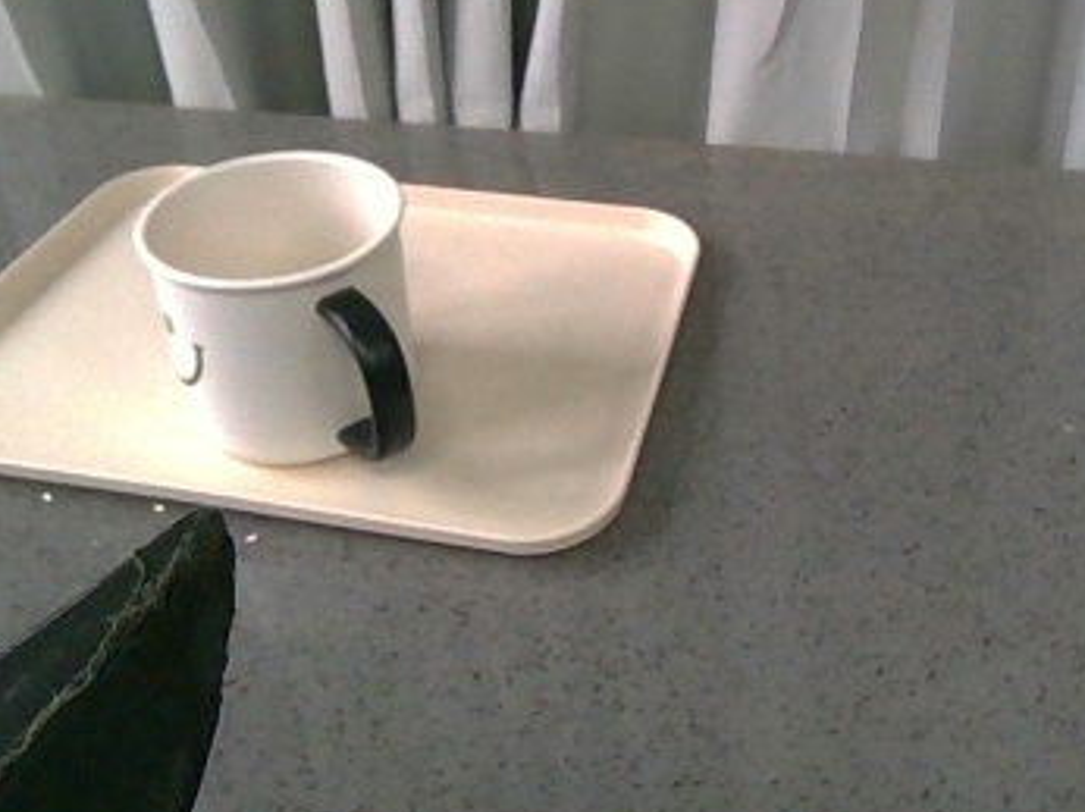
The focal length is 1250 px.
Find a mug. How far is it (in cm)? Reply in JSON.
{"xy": [280, 305], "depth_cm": 42.1}
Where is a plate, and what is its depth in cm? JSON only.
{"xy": [540, 355], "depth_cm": 52.6}
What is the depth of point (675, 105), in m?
0.700
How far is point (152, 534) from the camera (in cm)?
44.0
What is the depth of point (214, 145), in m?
0.706
